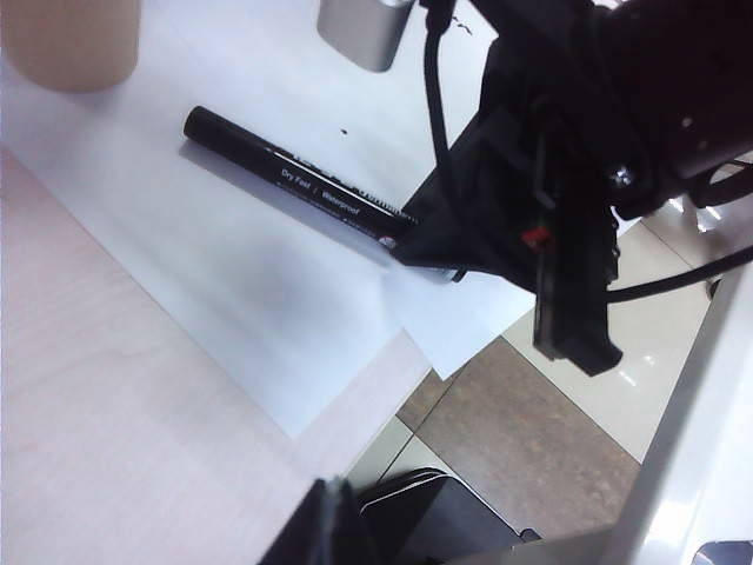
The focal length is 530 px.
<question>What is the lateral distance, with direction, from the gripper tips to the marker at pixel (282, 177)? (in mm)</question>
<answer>left 37 mm</answer>
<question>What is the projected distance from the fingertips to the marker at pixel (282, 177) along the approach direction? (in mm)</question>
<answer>161 mm</answer>
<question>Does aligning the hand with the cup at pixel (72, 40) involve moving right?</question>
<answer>no</answer>
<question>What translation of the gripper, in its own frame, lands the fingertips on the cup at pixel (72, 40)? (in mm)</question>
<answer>left 109 mm, up 62 mm and forward 153 mm</answer>
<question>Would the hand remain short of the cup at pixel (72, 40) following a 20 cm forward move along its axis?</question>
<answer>no</answer>
